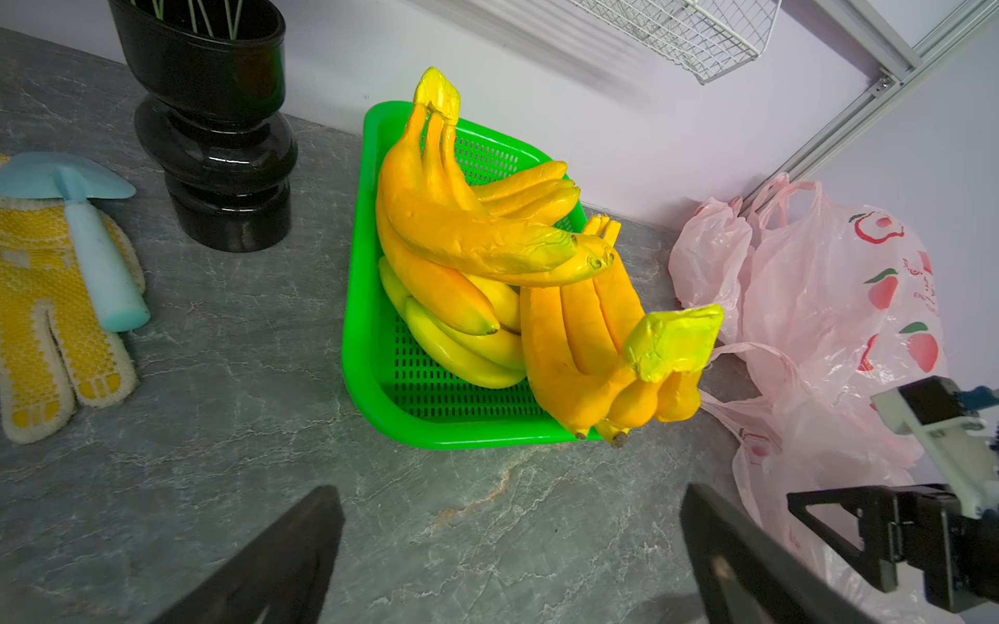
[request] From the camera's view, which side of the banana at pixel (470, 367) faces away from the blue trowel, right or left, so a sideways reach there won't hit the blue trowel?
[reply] right
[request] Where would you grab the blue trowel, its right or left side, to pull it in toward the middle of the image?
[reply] right
